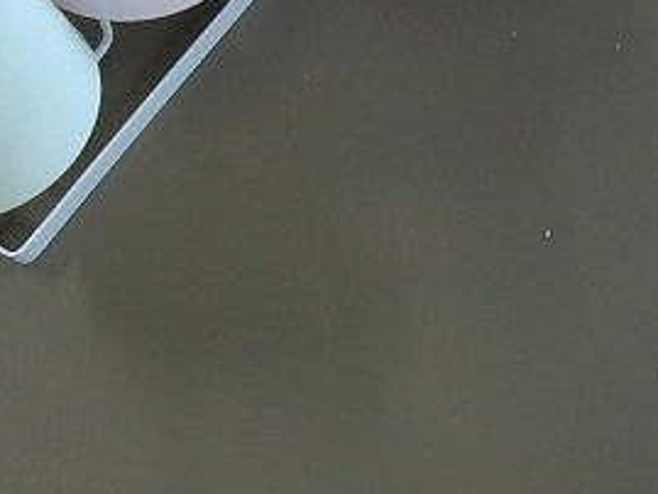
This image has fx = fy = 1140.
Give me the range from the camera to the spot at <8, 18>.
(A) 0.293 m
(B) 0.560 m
A
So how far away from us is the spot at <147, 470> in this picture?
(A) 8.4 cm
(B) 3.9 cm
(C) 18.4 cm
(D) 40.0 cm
D
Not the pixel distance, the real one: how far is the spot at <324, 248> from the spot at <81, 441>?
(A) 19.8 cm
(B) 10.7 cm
B
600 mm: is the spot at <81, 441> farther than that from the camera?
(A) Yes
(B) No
B
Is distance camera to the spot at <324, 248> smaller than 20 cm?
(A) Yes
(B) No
B
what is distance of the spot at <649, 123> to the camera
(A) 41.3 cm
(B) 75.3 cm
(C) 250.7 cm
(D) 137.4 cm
A
